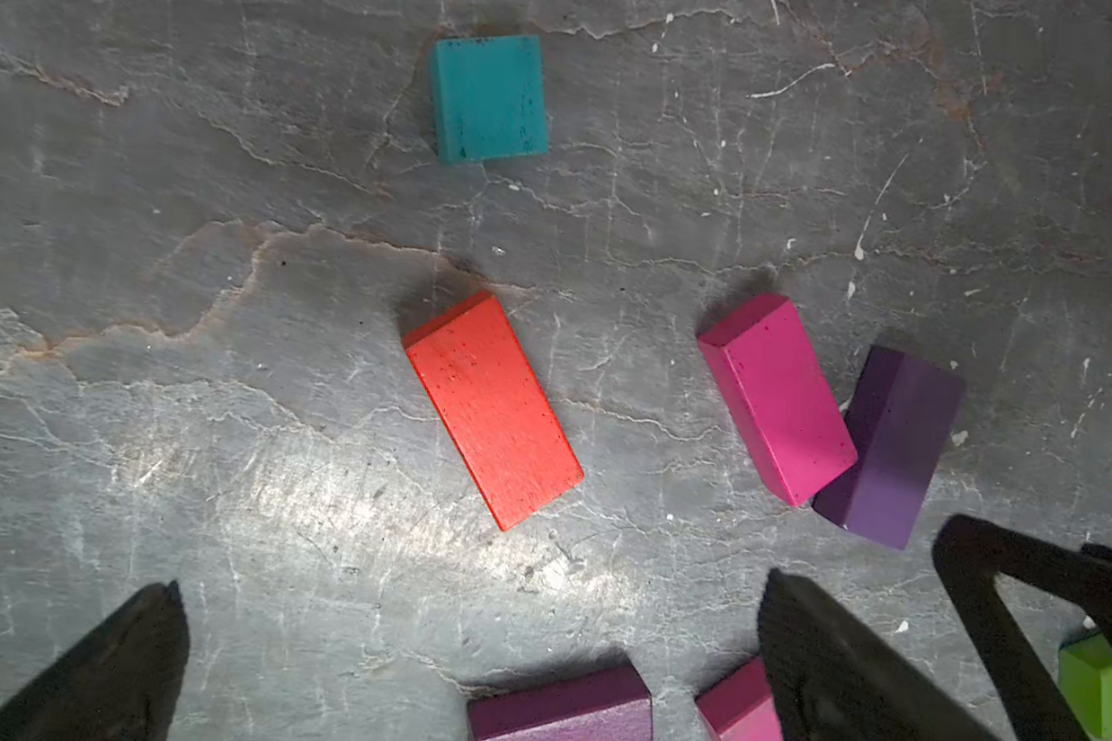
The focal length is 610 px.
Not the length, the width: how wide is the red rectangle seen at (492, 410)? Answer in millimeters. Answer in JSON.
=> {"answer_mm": 29}
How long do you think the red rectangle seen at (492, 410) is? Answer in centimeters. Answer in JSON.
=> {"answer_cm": 6.2}
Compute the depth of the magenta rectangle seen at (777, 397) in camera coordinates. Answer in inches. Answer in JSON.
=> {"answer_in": 7.6}
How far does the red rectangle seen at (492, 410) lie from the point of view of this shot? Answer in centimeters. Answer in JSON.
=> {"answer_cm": 17.4}
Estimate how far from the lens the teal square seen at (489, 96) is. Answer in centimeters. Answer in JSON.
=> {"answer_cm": 16.5}
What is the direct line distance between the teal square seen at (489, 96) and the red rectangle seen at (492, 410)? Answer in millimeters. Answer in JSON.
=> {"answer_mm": 82}
